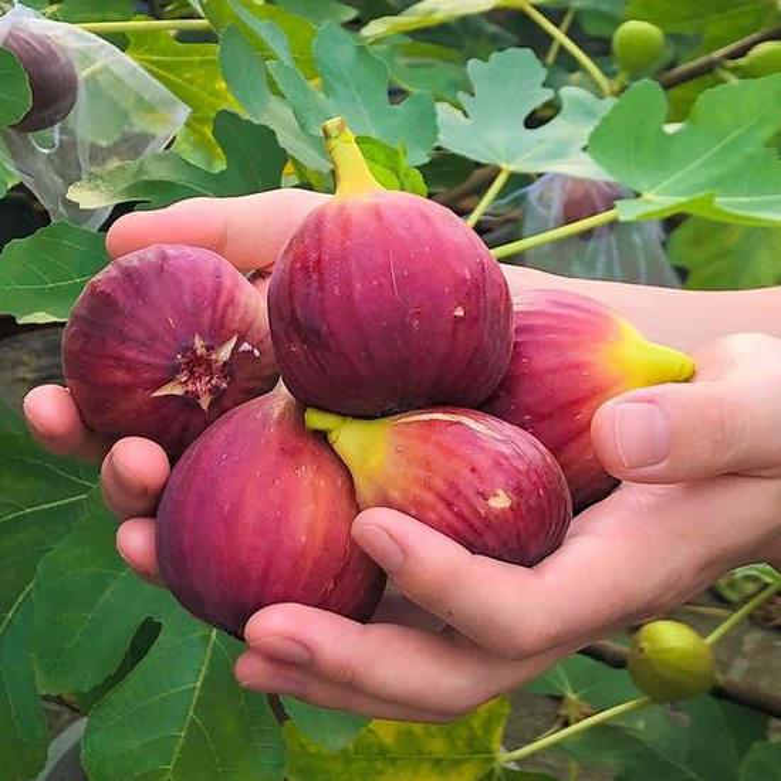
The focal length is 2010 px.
Prompt: Not the length, the width: how wide is the harvested fig @ (385, 300)? Use centimetres. No need to be exact. Leave out the unit.
Response: 6

Prompt: Estimate the camera's range to the harvested fig @ (385, 300). Use centimetres. No need to be exact. Leave out the unit.
Response: 38

Prompt: is the unripe green fig @ (670, 662) thinner than 1 cm across
Response: no

Prompt: Say the depth of the unripe green fig @ (670, 662). Use centimetres. No need to be exact. Leave out the unit.
Response: 56

